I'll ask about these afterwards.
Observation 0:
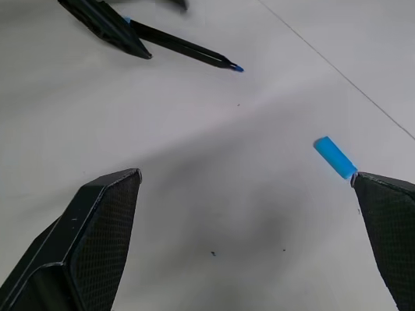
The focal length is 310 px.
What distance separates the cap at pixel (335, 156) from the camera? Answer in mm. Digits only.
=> 239
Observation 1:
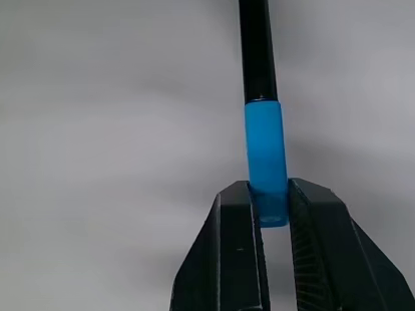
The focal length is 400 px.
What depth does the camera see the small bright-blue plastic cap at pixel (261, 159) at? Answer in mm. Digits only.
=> 97
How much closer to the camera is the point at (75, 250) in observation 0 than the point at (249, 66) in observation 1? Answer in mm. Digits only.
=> 52
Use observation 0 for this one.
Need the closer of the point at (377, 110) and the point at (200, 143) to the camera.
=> point at (200, 143)
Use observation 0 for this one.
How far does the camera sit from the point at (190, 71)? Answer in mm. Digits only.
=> 265
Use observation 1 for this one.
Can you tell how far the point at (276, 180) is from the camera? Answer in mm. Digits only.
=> 95
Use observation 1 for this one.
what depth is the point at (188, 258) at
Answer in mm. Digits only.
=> 70
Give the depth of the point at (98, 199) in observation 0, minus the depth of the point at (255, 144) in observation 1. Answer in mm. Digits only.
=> -27
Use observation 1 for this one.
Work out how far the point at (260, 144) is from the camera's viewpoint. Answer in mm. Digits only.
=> 98
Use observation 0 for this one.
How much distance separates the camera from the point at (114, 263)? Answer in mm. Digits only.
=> 77
